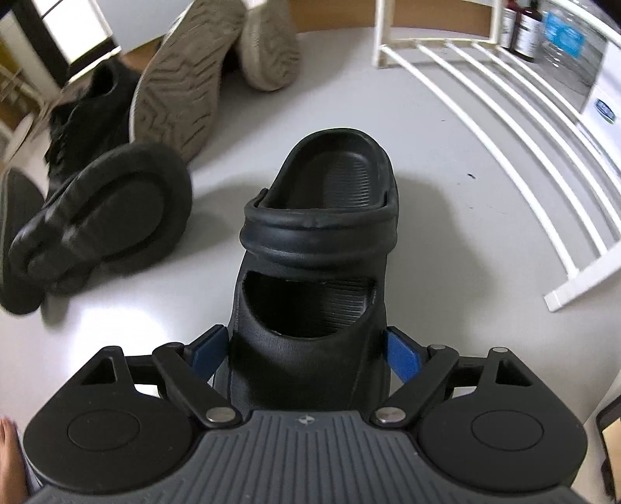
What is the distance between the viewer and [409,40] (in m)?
0.321

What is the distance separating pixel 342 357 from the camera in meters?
0.110

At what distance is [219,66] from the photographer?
0.291 m

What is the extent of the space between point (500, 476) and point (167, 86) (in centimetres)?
38.0

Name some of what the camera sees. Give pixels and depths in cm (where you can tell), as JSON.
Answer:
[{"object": "white rack", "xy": [505, 128], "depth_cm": 27.9}, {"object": "small black clog", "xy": [316, 268]}, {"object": "pale floor", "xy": [446, 202], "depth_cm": 24.3}]

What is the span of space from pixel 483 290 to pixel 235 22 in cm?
43.6

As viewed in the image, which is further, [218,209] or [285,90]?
[285,90]

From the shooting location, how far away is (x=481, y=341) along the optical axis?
18.8 centimetres

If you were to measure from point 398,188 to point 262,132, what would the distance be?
175mm

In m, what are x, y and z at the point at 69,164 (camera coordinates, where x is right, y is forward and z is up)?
(-0.290, 0.245, 0.121)

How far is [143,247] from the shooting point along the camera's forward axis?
23.5 centimetres

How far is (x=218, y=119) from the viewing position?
0.345 metres

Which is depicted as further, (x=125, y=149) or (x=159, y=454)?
(x=125, y=149)

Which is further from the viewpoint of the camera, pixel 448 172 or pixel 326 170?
pixel 448 172

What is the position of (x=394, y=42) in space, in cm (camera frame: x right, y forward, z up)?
(12.9, 32.0, 33.0)

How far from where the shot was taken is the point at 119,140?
0.955ft

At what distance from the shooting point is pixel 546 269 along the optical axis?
200mm

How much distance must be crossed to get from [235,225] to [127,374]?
0.208 meters
